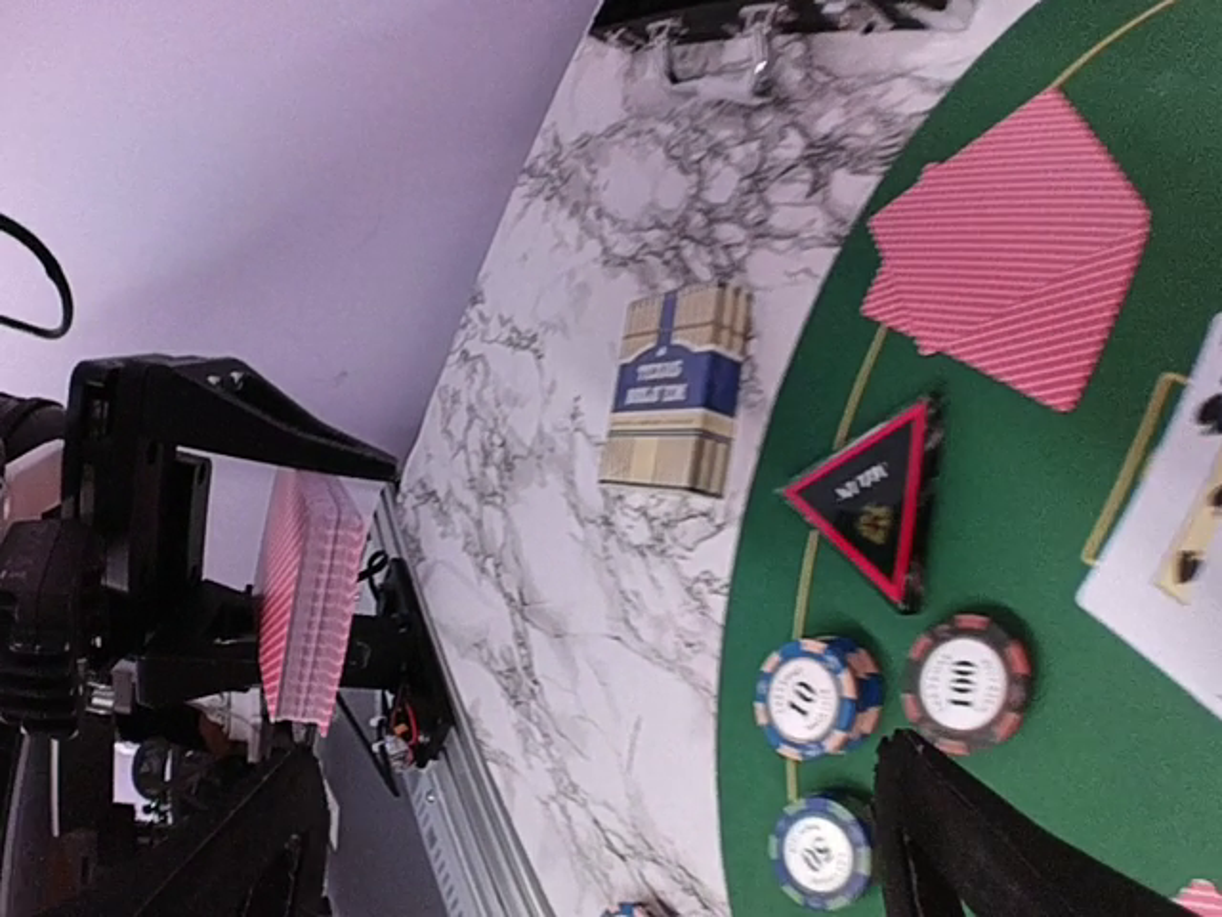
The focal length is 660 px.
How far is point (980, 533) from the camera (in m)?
0.168
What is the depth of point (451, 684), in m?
0.449
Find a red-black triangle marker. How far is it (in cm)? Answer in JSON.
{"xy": [867, 495], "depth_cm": 19.4}
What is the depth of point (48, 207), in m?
0.409
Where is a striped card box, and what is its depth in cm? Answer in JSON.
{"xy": [684, 335], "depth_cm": 27.6}
